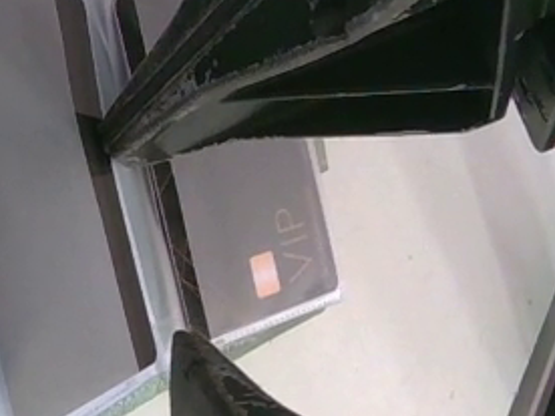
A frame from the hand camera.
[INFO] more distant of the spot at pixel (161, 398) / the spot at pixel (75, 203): The spot at pixel (161, 398).
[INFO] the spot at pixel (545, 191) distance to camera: 0.468 meters.
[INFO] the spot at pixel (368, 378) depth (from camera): 0.294 meters.
